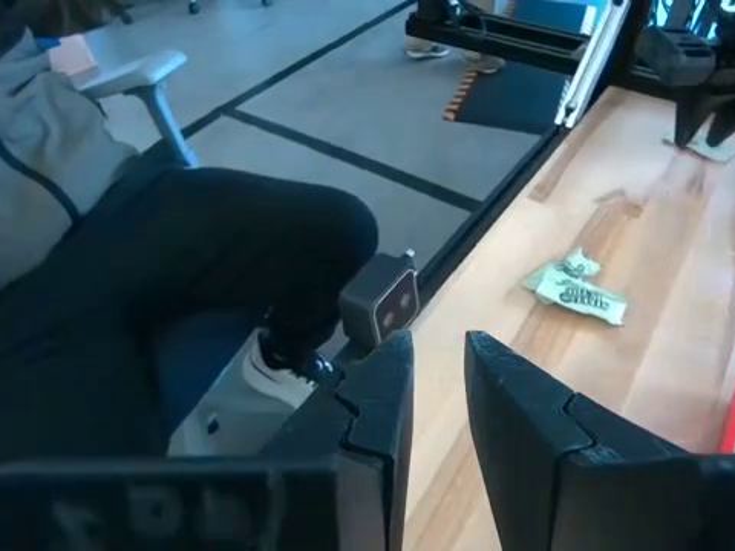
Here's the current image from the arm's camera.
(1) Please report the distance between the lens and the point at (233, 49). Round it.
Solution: 2.68 metres
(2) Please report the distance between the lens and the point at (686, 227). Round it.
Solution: 0.38 metres
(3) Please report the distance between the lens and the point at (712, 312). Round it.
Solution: 0.33 metres
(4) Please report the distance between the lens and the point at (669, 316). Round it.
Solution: 0.33 metres
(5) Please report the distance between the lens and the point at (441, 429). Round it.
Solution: 0.29 metres
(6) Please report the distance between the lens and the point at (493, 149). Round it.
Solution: 1.86 metres
